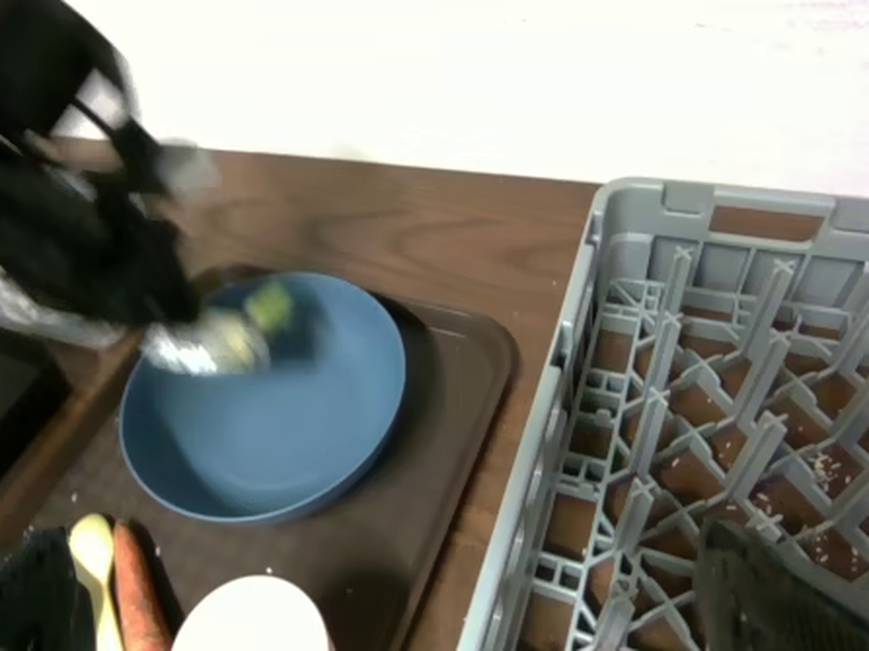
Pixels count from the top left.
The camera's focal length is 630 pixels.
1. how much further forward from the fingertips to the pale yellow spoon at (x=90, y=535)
~264mm.
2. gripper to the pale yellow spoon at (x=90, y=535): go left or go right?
Left.
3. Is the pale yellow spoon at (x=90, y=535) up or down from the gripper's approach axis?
Down.
